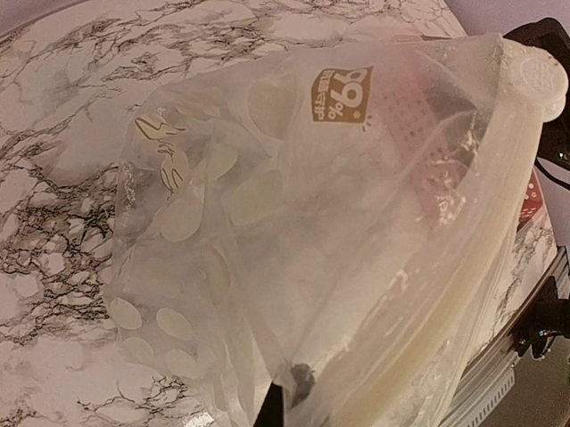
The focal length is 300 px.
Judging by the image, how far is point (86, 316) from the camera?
9.39 inches

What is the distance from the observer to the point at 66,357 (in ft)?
0.73

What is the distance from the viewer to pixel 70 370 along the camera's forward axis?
22.1 cm

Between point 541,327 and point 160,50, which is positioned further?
point 541,327

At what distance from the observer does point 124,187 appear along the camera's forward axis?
271 millimetres

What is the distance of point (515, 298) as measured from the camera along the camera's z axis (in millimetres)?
409

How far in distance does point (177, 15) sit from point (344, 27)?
0.24 meters

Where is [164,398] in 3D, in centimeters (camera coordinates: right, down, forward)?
(-12.1, 18.4, 24.5)

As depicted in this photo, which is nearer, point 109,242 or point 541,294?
point 109,242

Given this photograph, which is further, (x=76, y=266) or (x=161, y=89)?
(x=161, y=89)

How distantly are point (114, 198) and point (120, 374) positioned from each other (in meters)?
0.18

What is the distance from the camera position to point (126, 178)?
0.27 metres

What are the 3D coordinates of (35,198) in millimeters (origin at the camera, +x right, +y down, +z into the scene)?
(-261, -17, 240)

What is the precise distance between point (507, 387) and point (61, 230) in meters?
0.70

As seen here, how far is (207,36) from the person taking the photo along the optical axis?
325mm

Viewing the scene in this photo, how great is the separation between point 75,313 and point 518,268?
25.78 inches

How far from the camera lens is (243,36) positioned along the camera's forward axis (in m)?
0.34

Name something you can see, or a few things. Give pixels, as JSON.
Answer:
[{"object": "bag", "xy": [294, 224]}]
